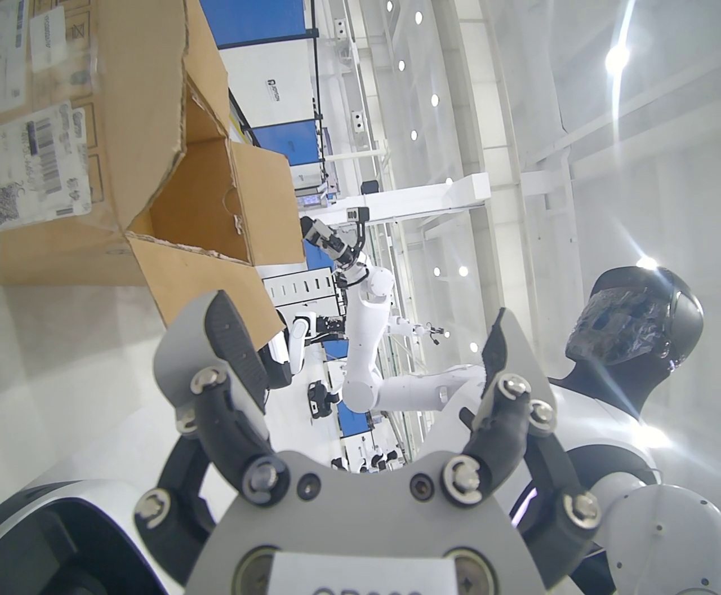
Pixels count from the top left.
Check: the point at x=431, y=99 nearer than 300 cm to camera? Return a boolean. false
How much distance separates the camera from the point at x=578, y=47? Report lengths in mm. roughly 3174 mm
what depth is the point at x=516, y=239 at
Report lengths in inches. roughly 199 in
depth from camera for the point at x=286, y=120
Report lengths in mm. roughly 3553 mm
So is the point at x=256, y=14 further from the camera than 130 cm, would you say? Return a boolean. true
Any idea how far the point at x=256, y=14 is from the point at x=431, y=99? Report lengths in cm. roughly 427 cm
